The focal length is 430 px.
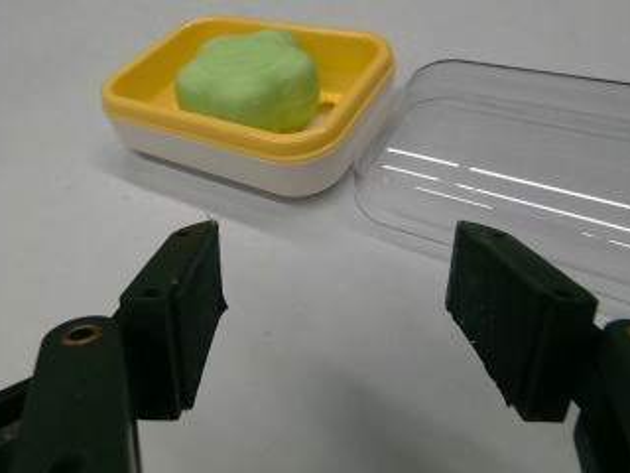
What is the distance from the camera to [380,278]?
16.1 cm

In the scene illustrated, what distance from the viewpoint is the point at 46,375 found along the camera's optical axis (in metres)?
0.056

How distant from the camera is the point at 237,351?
0.486 ft

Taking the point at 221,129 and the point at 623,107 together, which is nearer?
the point at 221,129

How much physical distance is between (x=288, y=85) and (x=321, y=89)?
0.050 metres

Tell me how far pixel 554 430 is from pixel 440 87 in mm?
173

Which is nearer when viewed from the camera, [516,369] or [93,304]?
[516,369]

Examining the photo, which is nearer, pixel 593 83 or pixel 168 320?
pixel 168 320

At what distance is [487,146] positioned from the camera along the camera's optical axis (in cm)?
19.8

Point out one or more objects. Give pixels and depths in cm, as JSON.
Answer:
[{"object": "lid", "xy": [554, 166], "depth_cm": 18.6}, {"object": "soap", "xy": [251, 81], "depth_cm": 17.6}, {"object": "dish", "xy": [207, 123], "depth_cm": 17.4}]

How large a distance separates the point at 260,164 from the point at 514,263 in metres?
0.113

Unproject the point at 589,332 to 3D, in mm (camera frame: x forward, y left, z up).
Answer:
(71, -44, -15)

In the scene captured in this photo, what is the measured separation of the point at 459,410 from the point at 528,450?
2.0 cm

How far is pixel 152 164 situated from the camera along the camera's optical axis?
0.721 feet

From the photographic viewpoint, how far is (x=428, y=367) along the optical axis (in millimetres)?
138

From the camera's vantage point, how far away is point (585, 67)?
9.09 inches

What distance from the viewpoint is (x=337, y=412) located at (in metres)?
0.132

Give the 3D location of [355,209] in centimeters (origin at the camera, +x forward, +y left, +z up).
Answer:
(18.4, -1.7, 1.1)
